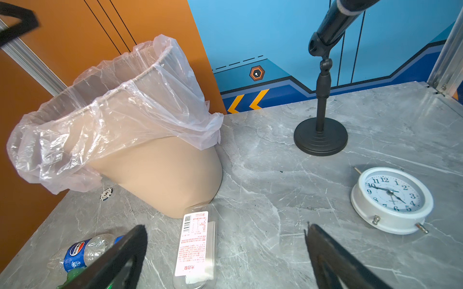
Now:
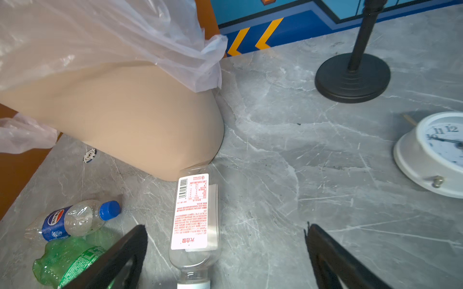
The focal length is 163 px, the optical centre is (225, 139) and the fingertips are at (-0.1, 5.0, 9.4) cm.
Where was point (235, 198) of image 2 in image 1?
[229, 234]
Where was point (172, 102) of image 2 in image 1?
[185, 157]
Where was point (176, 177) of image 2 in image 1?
[182, 214]
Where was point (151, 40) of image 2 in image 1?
[177, 125]
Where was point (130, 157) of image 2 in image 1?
[149, 196]
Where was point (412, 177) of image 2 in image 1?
[363, 217]
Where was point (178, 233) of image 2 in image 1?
[181, 261]
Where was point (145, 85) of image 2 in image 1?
[169, 148]
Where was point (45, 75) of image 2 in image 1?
[121, 149]
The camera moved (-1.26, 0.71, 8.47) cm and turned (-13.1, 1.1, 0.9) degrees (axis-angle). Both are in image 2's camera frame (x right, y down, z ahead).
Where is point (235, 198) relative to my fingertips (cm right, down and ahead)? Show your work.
In image 1: (229, 234)
Lens distortion: small
Without the rotation = (229, 234) rotated by (13.1, -1.1, -0.9) degrees = (227, 189)
Parallax in y = 189 - 198 = -9 px, too small to triangulate
Depth by eye ≈ 26.5 cm
Right of the camera ≈ 1.5 cm
Down from the camera ≈ 9.0 cm
From the fingertips = (right, down, depth) - fingertips = (1.5, 9.0, 26.5) - (-0.1, 5.0, 9.4) = (1.6, 4.0, 17.1) cm
Would the fingertips close on that exact spot? no
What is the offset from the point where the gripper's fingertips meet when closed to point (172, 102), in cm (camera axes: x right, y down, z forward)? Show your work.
In image 1: (185, 157)
Lens distortion: small, but non-square pixels can throw off triangulation
Depth by eye ≈ 19.1 cm
Right of the camera ≈ -6.2 cm
Down from the camera ≈ -4.1 cm
From the fingertips = (right, down, depth) - fingertips = (-6.2, -4.1, 19.1) - (-0.1, 5.0, 9.4) = (-6.1, -9.1, 9.7) cm
Would the fingertips close on that exact spot? no
